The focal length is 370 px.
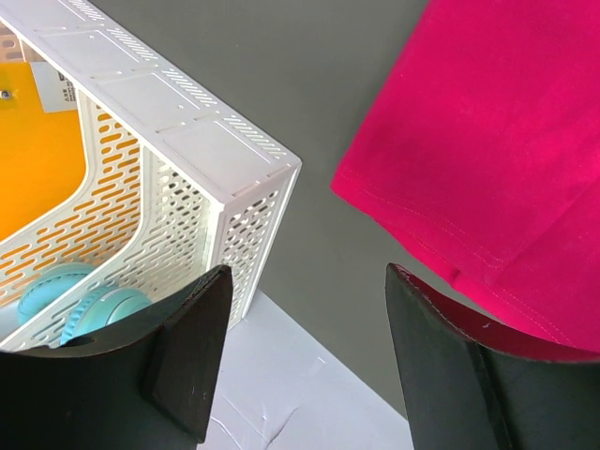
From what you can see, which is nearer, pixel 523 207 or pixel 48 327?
pixel 523 207

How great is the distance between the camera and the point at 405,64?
20.5cm

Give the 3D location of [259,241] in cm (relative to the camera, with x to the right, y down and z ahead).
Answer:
(-4.3, 1.5, 34.4)

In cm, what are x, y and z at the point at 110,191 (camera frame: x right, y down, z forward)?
(-20.4, -3.5, 38.0)

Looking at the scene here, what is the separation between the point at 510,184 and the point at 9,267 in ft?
1.395

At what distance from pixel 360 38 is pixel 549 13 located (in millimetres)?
100

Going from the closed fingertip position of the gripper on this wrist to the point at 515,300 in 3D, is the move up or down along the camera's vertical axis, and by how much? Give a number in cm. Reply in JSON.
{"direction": "down", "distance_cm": 2.9}

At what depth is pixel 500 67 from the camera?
0.180 metres

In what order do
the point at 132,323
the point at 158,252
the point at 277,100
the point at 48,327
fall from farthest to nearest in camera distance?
the point at 158,252
the point at 48,327
the point at 277,100
the point at 132,323

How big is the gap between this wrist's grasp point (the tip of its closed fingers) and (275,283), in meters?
0.257

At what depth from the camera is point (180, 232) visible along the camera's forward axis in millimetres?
385

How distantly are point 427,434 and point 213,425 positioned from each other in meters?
0.360

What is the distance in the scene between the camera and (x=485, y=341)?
0.072 meters

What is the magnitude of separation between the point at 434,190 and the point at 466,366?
173 millimetres

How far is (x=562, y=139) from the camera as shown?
17.9 centimetres

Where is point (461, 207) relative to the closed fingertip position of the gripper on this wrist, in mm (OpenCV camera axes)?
(96, -30, 75)

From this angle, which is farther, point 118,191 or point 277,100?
point 118,191

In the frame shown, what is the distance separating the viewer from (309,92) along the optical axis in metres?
0.264

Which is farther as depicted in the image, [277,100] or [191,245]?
[191,245]

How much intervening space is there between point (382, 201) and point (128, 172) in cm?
27.5

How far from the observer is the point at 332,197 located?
297 millimetres

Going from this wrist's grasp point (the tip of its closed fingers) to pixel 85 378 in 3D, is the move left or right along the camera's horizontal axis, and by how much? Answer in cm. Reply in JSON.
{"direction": "left", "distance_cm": 3.4}

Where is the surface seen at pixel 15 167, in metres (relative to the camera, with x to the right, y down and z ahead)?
(-0.263, -0.053, 0.329)

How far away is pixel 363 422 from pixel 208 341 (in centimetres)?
38.3

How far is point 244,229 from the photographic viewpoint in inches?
11.79

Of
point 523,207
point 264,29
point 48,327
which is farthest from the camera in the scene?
point 48,327

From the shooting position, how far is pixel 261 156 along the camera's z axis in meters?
0.285
